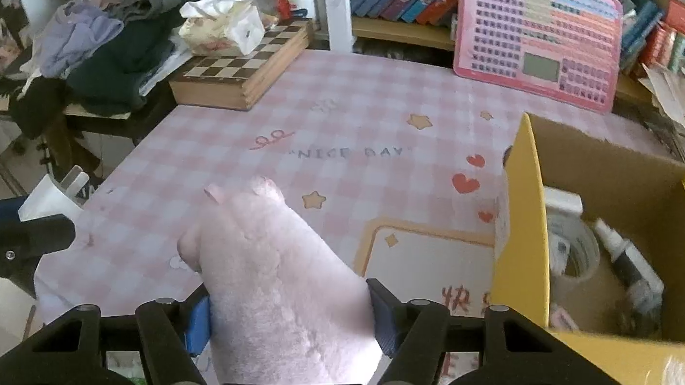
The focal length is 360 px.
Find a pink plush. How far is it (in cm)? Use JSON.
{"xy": [291, 311], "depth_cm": 10.7}
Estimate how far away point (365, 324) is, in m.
0.110
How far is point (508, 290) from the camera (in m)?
0.237
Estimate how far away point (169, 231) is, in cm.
39.1
